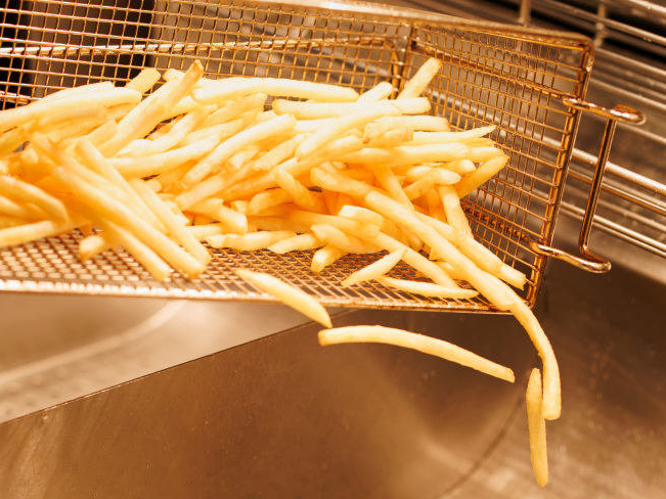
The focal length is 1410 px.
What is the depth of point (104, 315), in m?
0.88
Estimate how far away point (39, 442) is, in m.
0.61
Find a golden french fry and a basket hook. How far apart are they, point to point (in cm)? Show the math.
Golden french fry: pixel (415, 345), depth: about 60.6 cm
Basket hook: pixel (590, 203), depth: about 65.1 cm
Gap in the image plane: about 10.8 cm
Depth gap = 65.1 - 60.6 = 4.5 cm
Straight-line distance = sqrt(gap in the image plane^2 + depth gap^2) = sqrt(10.8^2 + 4.5^2) = 11.7 cm
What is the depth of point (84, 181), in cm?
58.0
